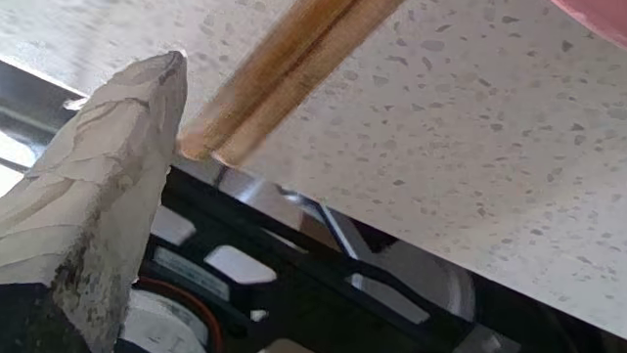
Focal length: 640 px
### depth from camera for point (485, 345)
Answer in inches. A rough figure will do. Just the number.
17

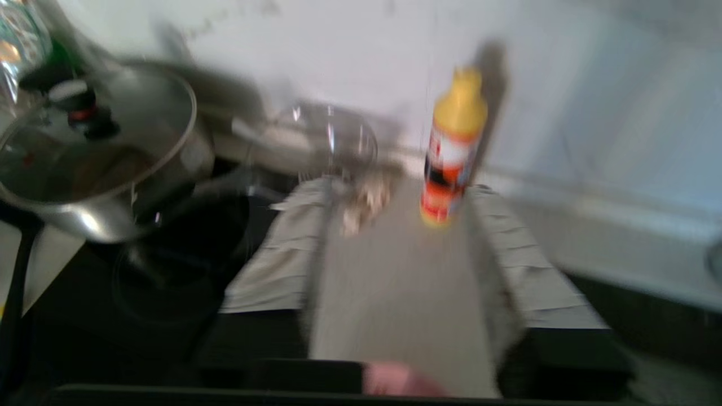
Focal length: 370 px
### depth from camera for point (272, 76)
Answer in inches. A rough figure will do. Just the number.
20

